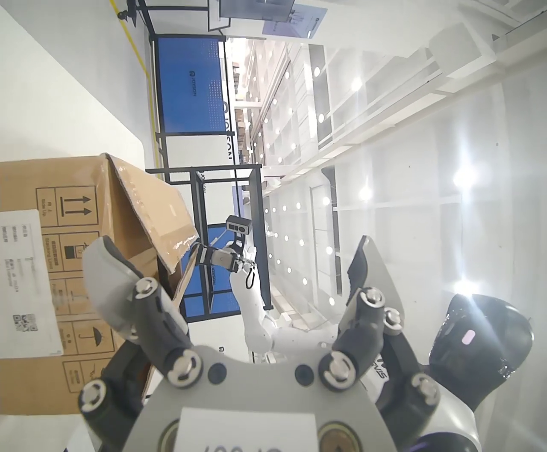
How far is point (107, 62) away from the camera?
5.199ft

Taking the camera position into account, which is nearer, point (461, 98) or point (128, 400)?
point (128, 400)

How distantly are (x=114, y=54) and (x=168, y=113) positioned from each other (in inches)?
43.56

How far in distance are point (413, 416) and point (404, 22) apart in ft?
15.763

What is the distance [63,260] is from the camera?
0.532 feet

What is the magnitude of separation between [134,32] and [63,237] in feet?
10.835

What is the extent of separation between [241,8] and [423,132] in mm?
4258

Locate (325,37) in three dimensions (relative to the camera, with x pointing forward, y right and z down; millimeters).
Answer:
(3137, 1037, -3104)

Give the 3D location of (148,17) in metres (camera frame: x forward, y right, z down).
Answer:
(2.408, -1.457, -2.740)

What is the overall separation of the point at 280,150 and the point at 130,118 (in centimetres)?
517.6

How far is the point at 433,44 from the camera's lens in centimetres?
317.6

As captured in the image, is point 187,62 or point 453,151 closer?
point 187,62

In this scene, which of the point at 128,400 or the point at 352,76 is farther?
the point at 352,76

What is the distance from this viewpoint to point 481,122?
341.4cm

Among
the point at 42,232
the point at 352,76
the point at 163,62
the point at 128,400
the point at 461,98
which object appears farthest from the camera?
the point at 352,76

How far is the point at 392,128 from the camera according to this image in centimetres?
459.5

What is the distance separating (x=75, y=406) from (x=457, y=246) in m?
5.473

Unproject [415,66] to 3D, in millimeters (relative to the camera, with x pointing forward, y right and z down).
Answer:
(3766, 3056, -3246)

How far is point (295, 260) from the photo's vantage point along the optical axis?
7009 millimetres

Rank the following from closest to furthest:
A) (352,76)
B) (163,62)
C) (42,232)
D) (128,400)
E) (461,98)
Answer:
1. (128,400)
2. (42,232)
3. (163,62)
4. (461,98)
5. (352,76)

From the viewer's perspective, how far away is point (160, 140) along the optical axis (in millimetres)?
2814

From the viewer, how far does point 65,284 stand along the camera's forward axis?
6.40 inches

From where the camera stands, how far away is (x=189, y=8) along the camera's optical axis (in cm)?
236.6
